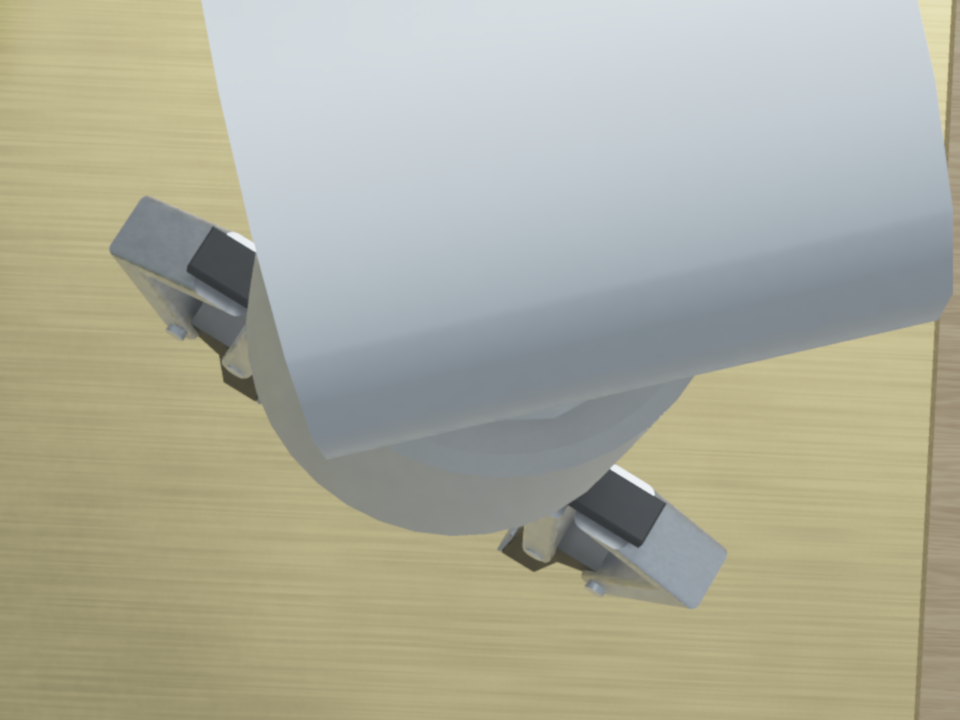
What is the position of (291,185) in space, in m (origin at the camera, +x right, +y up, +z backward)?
(-0.022, 0.021, -0.324)

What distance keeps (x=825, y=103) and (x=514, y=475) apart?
0.12 m

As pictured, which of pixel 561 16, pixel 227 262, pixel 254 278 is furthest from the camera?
pixel 227 262

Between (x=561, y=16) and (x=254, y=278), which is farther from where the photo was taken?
(x=254, y=278)

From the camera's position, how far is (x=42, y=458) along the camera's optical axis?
87.8cm

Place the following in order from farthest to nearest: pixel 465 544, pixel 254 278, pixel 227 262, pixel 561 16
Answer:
pixel 465 544
pixel 227 262
pixel 254 278
pixel 561 16

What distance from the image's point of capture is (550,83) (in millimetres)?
324

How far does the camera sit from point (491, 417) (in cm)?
35.9

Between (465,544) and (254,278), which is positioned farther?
(465,544)

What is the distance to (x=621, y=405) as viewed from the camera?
426mm

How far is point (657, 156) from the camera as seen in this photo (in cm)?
32.5

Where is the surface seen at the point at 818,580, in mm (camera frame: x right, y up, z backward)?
(108, -70, -880)

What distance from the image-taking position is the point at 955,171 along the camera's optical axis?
1.51 m

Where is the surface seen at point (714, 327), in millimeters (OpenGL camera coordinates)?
(29, 4, -342)

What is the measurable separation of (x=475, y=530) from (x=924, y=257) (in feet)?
0.52

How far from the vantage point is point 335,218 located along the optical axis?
1.065 ft

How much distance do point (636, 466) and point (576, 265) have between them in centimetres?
55.1

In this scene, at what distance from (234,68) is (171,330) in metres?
0.26

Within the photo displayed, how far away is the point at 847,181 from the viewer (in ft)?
1.08

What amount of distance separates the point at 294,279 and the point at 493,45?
3.6 cm

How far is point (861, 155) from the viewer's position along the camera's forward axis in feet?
1.07

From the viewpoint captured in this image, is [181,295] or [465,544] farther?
[465,544]

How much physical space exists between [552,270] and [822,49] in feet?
0.14
